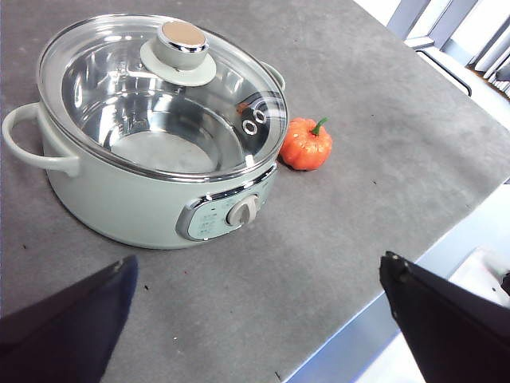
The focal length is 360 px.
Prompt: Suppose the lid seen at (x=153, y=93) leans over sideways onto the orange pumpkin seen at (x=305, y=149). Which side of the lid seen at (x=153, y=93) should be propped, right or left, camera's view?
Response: right

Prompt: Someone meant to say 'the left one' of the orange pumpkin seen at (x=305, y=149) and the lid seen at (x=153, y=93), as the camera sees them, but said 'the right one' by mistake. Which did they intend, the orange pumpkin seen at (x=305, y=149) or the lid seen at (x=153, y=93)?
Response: the lid

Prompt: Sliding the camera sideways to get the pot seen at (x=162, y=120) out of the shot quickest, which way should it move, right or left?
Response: right

